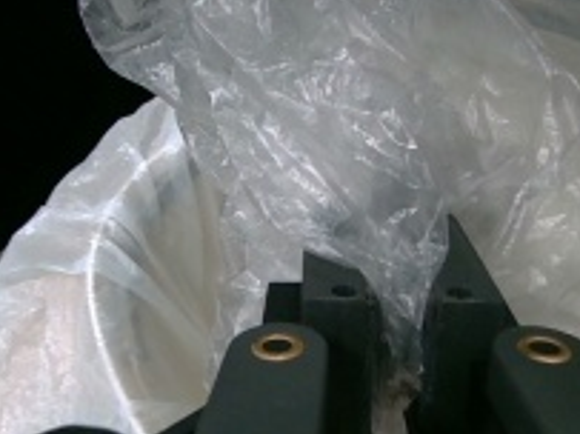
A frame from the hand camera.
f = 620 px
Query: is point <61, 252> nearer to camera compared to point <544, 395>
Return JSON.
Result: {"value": false}
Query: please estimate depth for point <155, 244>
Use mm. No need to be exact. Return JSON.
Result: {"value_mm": 218}
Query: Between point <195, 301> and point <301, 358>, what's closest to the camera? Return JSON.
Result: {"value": "point <301, 358>"}
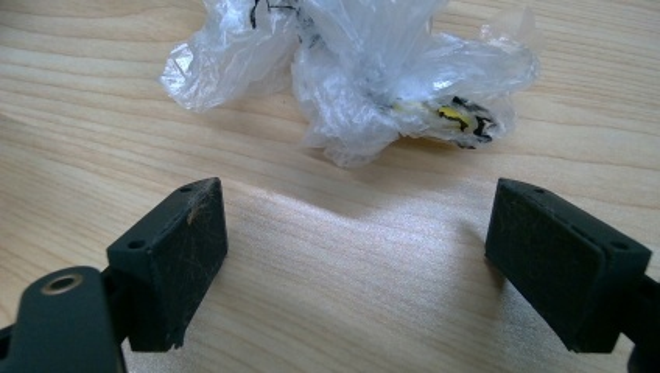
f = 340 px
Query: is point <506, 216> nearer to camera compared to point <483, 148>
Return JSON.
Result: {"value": true}
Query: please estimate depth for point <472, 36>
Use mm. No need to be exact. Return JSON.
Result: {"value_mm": 143}
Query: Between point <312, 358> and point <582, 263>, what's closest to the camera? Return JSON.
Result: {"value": "point <582, 263>"}
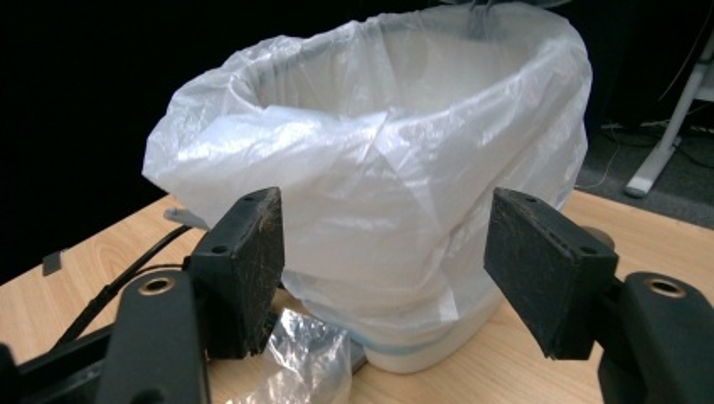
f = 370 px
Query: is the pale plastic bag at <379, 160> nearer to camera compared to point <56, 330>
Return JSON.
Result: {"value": true}
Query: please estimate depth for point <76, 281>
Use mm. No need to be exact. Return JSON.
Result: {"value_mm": 464}
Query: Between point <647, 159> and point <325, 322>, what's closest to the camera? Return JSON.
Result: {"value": "point <325, 322>"}
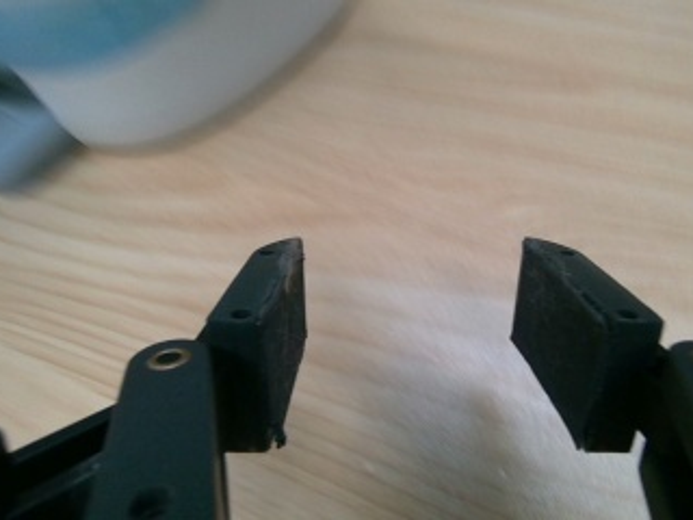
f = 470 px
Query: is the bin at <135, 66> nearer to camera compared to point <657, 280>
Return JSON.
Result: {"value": false}
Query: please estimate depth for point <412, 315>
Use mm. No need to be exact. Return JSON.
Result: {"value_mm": 137}
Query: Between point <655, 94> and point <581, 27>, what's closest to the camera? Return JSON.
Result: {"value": "point <655, 94>"}
